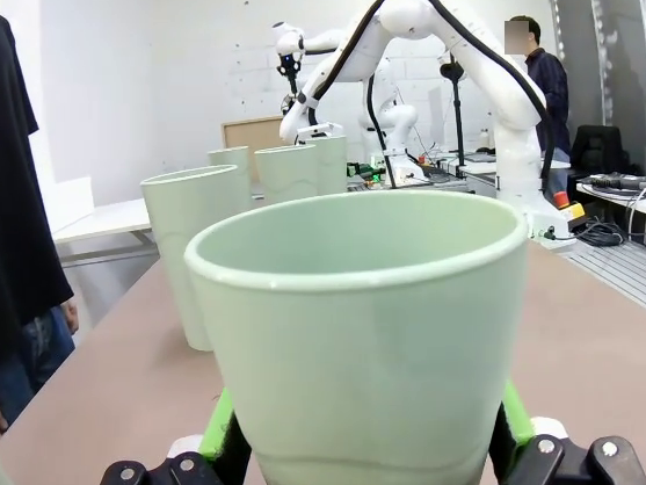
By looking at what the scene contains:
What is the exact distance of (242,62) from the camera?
3394mm

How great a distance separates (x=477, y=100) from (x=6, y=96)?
3.551 metres

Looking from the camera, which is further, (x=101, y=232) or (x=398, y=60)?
(x=398, y=60)

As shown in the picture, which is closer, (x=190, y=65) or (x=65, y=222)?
(x=65, y=222)

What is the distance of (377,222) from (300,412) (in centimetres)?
7.4

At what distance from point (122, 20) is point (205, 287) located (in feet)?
10.536

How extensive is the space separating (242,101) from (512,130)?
9.825ft

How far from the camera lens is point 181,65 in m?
3.300

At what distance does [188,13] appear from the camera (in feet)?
10.483

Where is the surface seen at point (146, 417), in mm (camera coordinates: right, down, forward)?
(-134, 130, 279)

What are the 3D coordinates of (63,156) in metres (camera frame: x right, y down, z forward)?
(-1.252, -0.426, 1.735)

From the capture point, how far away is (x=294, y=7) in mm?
3323

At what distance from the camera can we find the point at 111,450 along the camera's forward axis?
0.790 feet

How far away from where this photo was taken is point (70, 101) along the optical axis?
1.821 m

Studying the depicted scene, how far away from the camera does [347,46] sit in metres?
0.933

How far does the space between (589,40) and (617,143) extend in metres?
1.528

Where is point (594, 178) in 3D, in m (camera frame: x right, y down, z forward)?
(0.877, -0.217, 1.157)

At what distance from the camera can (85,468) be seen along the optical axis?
22.2cm

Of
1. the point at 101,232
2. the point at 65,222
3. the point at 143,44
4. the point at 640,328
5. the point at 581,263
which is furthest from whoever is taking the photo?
the point at 143,44

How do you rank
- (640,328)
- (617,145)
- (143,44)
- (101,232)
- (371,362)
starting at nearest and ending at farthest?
(371,362), (640,328), (101,232), (617,145), (143,44)

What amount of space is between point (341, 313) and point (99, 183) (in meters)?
2.410

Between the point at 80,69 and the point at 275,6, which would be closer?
the point at 80,69

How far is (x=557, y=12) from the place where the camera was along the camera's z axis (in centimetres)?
344.6
